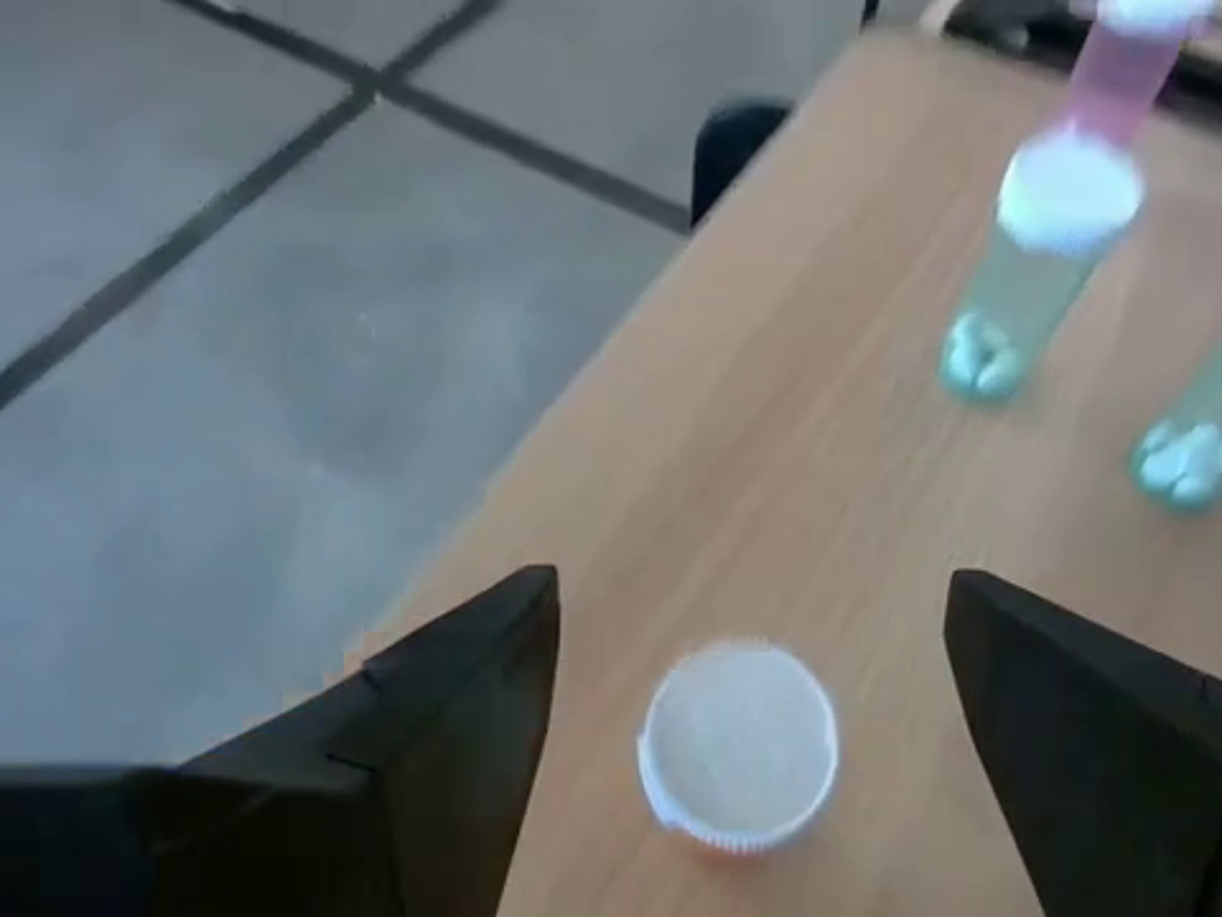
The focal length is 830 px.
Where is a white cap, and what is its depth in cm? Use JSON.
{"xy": [742, 747], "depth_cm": 10.8}
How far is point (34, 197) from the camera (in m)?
1.575
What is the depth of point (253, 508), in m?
1.259
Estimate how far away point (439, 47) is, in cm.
181.3
